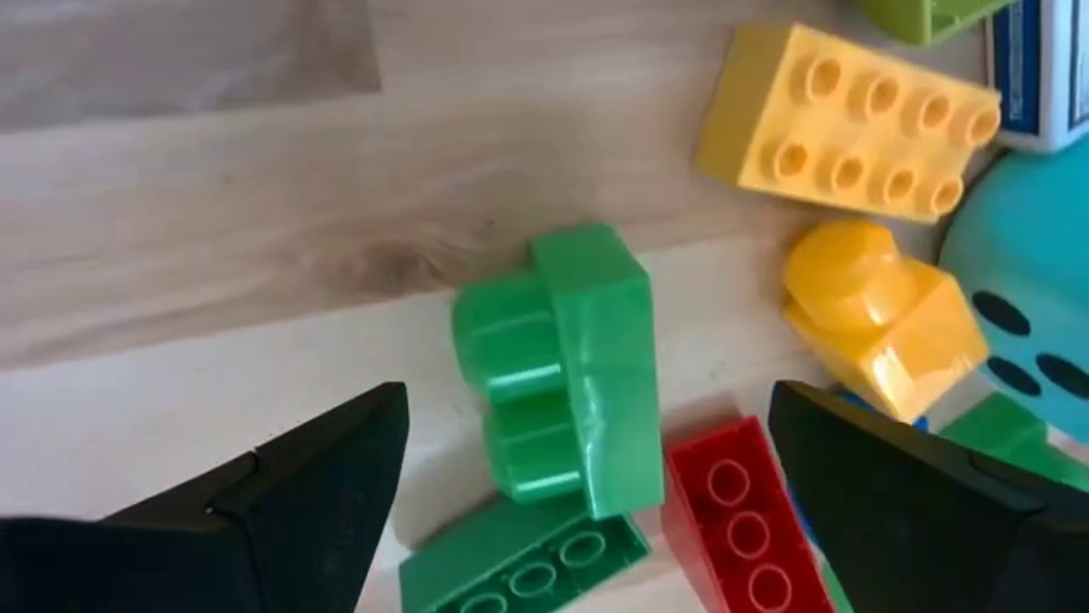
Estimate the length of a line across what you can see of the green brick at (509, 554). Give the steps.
Real span ≈ 6.9 cm
Edge pixels: (410, 557), (648, 551)
Apparent span = √((648 - 410)² + (557 - 551)²) = 238 px
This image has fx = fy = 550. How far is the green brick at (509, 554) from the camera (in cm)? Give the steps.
Distance from the camera = focal length · real span / apparent span = 550 · 6.9 / 238 = 15.9 cm
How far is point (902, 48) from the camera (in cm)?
13.4
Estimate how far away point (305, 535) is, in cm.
6.9
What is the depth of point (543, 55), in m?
0.111
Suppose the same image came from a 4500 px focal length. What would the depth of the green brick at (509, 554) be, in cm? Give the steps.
Distance from the camera = focal length · real span / apparent span = 4500 · 6.9 / 238 = 130.5 cm
